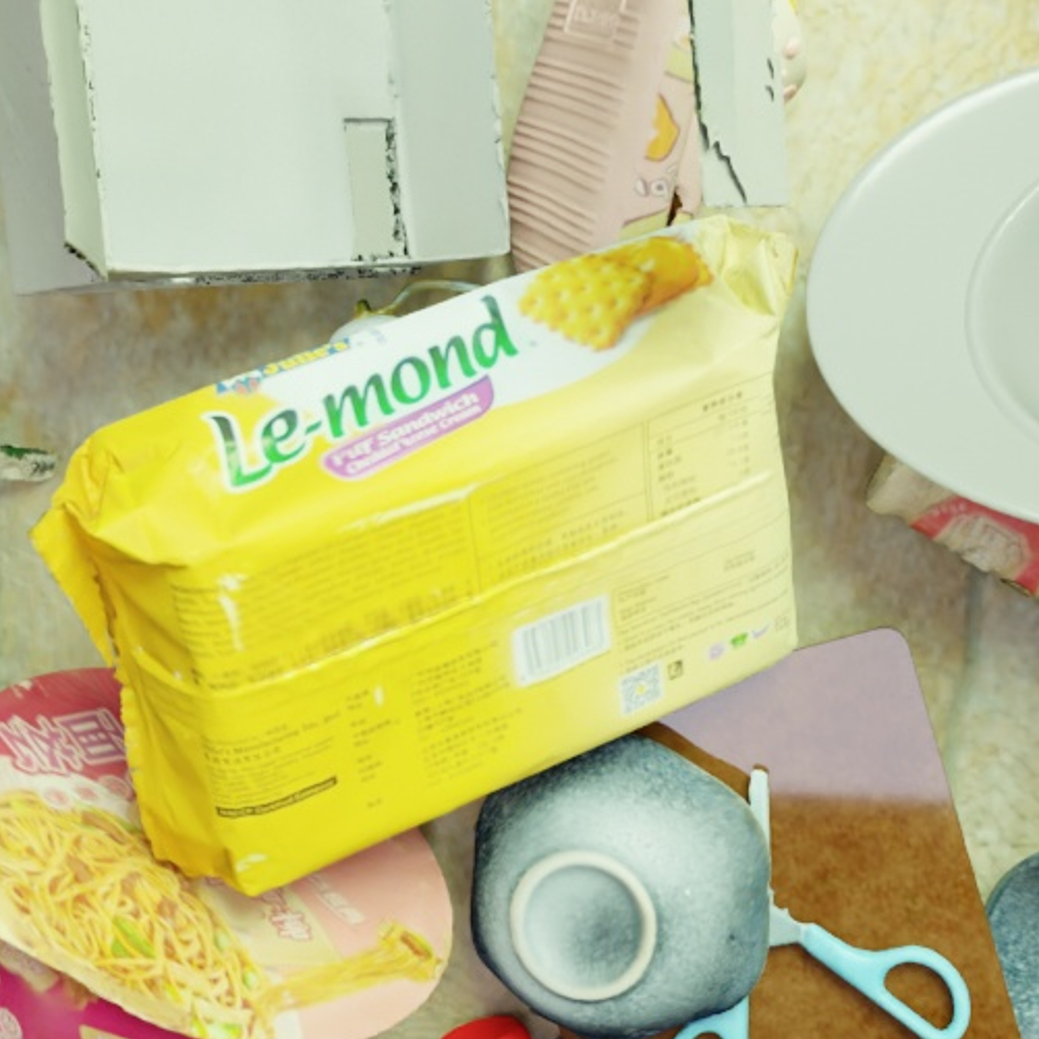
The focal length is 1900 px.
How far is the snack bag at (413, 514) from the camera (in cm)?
58.5
